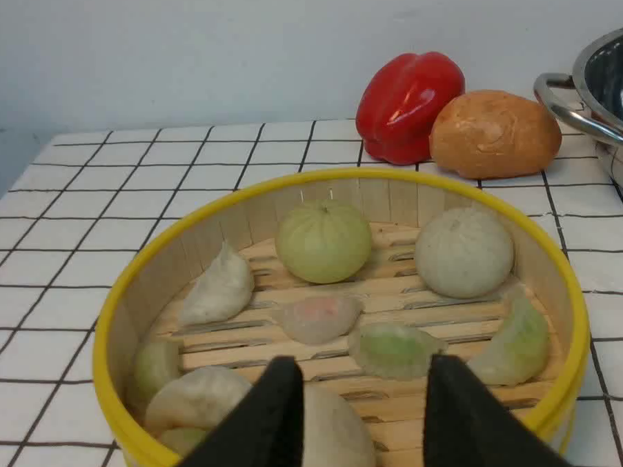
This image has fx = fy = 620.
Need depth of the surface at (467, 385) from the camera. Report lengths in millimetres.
99

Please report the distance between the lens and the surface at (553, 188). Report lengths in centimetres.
41.4

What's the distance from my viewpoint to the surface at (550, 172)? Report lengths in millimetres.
430

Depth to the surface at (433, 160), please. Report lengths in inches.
17.4

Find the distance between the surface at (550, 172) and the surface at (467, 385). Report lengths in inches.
14.4

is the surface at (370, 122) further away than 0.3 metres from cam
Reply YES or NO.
YES

